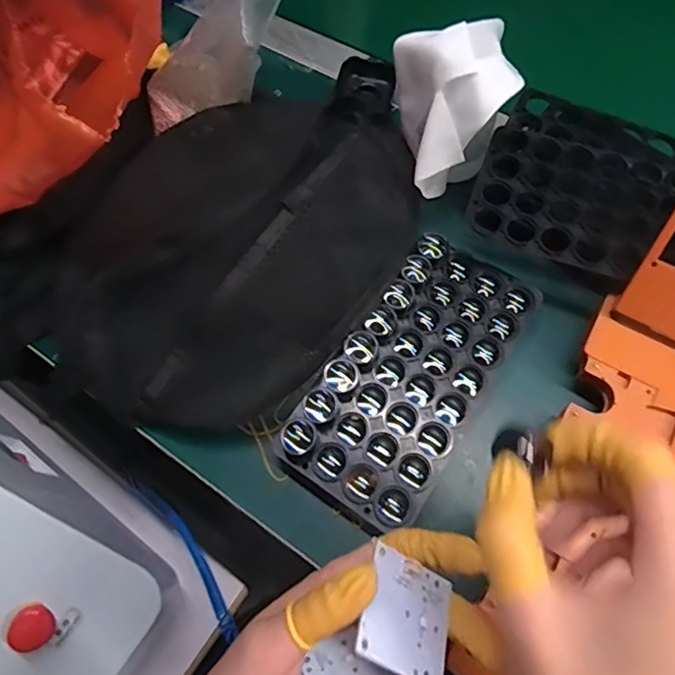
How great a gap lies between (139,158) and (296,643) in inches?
14.22

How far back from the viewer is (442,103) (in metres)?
0.362

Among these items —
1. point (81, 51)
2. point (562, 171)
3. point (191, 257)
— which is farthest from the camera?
point (81, 51)

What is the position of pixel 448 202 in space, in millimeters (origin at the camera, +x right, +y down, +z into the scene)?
(92, -112, 443)

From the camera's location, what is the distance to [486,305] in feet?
1.288

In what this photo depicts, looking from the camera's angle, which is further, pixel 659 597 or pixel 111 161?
pixel 111 161

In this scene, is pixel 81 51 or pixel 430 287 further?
pixel 81 51

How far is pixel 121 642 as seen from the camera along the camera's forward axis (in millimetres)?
469

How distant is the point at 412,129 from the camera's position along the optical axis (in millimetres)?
405

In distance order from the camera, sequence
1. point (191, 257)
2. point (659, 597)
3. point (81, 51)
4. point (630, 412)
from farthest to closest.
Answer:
point (81, 51), point (191, 257), point (630, 412), point (659, 597)

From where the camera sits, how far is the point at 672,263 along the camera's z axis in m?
0.327

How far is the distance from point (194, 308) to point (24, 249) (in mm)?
143

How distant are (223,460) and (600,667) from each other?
267 millimetres

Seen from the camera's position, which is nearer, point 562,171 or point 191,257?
point 562,171

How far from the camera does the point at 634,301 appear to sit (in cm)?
34.7

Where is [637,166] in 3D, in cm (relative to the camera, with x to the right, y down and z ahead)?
(21.5, -12.3, 37.6)

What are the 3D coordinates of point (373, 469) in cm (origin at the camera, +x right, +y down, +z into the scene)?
(2.3, 8.2, 35.7)

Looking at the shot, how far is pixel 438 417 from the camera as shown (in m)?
0.365

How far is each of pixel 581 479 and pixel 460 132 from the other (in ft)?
0.802

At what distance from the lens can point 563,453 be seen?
225 millimetres

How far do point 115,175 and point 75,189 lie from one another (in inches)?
1.23

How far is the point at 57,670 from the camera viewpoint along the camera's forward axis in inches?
17.59

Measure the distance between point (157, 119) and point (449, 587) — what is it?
0.423 m
